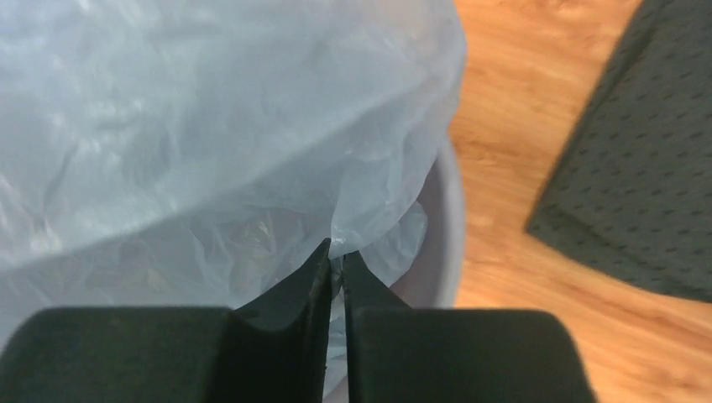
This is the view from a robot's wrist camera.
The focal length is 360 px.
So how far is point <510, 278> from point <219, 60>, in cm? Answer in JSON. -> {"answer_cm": 35.8}
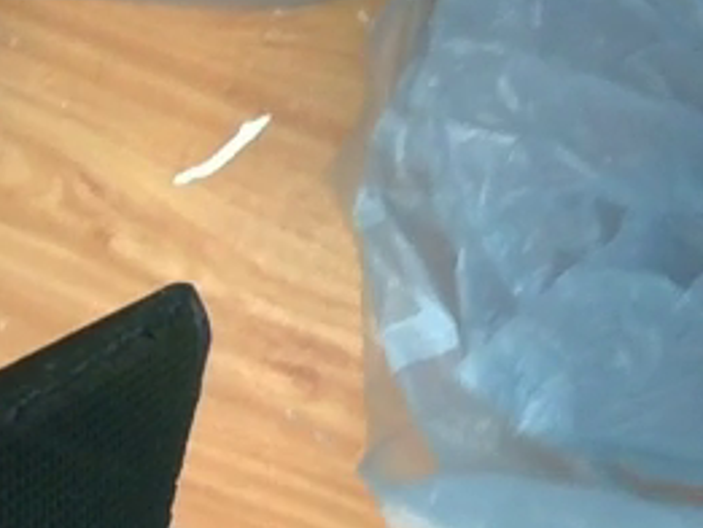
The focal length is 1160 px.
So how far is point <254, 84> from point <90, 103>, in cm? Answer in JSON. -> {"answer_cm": 5.1}
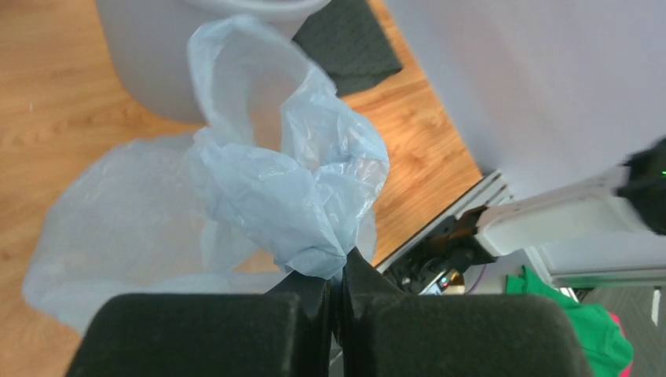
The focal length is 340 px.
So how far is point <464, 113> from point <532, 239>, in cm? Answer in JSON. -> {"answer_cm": 42.4}
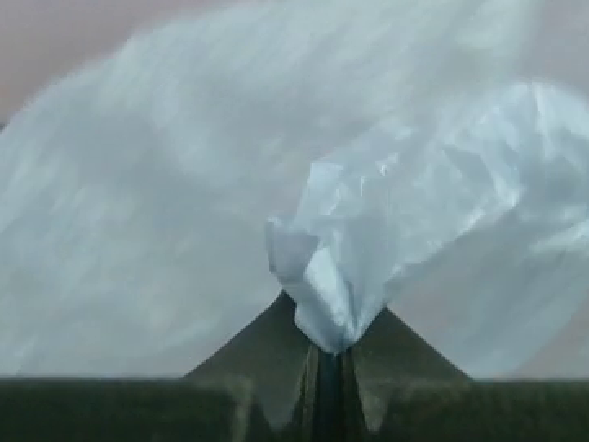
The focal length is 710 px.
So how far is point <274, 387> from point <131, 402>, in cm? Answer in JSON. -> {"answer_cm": 4.5}
